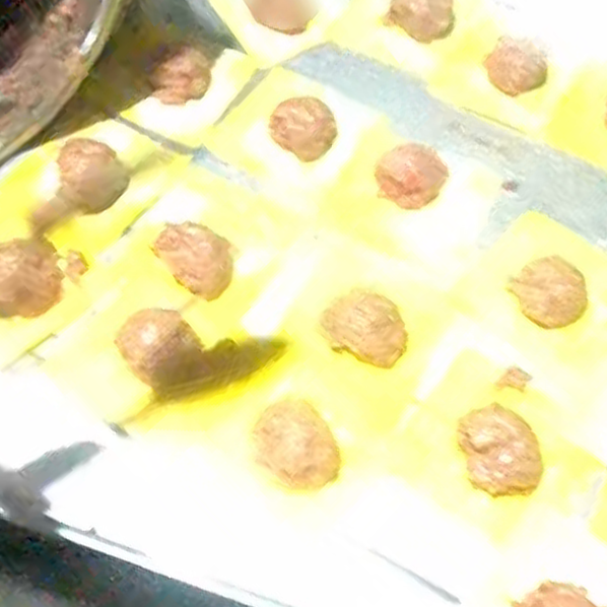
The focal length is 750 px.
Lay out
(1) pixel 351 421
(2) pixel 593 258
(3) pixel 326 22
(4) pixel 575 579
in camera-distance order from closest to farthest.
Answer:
(4) pixel 575 579 < (1) pixel 351 421 < (2) pixel 593 258 < (3) pixel 326 22

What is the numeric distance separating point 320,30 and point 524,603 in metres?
0.343

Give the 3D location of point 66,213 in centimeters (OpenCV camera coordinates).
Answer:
(-11.9, -4.5, 38.2)

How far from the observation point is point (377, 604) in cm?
30.3

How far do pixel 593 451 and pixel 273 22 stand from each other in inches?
12.33

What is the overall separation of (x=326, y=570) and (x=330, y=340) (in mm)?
101

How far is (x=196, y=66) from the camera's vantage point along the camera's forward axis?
1.422 ft

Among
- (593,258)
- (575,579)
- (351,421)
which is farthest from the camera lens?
(593,258)

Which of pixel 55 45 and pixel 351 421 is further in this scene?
pixel 55 45

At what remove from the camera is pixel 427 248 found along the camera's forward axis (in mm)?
377

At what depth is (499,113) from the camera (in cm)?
42.6

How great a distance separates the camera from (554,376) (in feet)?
1.111

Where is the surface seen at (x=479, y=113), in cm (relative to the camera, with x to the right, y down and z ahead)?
(10.0, -10.8, 42.7)

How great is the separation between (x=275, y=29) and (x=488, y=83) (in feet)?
0.438

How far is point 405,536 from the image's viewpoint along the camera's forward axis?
310mm

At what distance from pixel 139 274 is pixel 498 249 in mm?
179

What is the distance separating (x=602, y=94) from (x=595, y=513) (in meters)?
0.238

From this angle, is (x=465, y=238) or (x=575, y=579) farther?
(x=465, y=238)

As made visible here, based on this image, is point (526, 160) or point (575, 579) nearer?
point (575, 579)

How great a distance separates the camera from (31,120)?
41.0cm

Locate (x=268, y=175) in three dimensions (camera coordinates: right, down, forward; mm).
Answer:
(-19, -69, 408)

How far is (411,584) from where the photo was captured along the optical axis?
0.304 m

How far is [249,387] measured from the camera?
33.8cm
